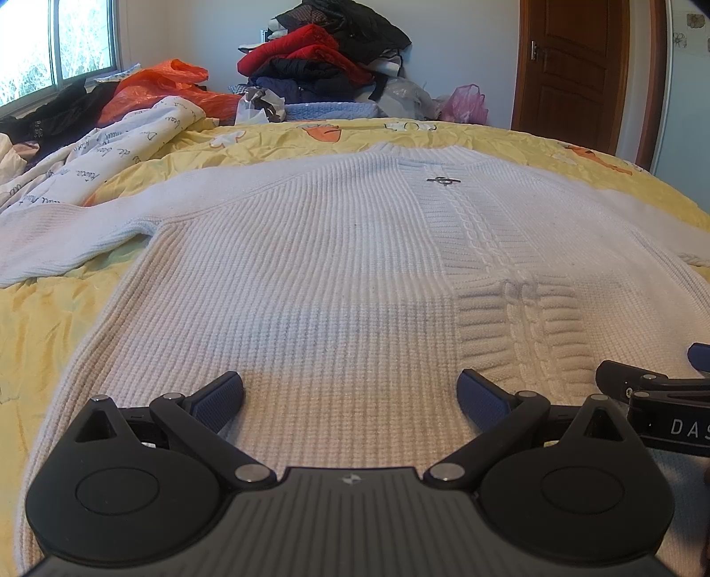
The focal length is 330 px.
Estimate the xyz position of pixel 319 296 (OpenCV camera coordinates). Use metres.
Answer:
(-0.017, 0.000, 0.185)

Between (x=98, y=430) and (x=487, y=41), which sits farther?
(x=487, y=41)

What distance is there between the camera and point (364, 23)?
1413mm

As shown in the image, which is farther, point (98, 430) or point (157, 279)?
point (157, 279)

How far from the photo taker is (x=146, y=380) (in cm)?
13.8

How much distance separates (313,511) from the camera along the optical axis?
0.05 meters

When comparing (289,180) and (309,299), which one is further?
(289,180)

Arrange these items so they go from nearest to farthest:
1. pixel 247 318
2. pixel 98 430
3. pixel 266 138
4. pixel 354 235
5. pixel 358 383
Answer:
pixel 98 430 < pixel 358 383 < pixel 247 318 < pixel 354 235 < pixel 266 138

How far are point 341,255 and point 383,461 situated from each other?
0.14 m

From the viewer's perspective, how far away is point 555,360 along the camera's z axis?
147mm

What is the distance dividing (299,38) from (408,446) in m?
1.74

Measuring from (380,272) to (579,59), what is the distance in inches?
101.66

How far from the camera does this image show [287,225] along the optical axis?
0.804 ft

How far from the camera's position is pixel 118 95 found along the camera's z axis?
0.66 m

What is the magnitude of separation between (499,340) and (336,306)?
0.291 ft

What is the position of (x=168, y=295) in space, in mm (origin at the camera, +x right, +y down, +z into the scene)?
(-111, 0, 183)

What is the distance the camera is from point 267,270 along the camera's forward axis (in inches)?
7.95

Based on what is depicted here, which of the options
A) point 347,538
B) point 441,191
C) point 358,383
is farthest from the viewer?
point 441,191

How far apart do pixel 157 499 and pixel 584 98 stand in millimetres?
2725

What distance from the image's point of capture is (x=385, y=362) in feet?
0.49

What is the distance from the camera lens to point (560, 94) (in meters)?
1.64

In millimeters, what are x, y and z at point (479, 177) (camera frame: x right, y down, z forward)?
(151, -137, 347)

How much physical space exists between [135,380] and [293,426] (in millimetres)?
85
